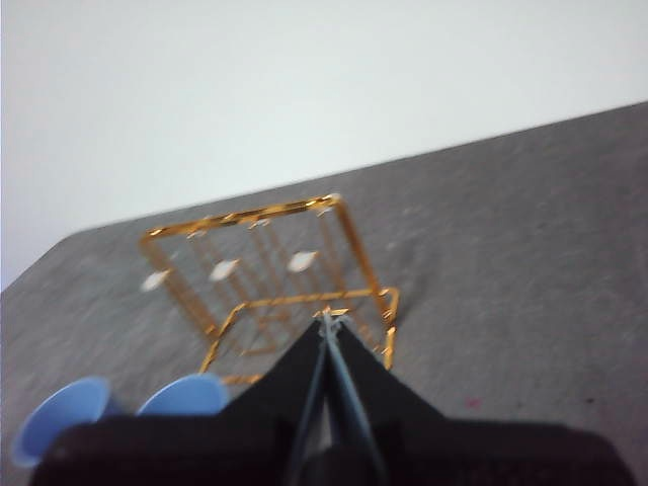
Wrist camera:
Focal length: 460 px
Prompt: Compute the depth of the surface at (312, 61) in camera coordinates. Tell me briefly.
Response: 0.752 m from the camera.

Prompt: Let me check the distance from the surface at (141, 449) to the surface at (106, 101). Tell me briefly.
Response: Best guess: 0.937 m.

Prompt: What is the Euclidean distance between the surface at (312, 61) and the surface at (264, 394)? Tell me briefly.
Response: That's roughly 0.741 m.

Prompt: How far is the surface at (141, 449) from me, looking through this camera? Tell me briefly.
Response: I'd say 0.053 m.

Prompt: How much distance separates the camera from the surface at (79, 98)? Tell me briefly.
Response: Maybe 0.856 m.

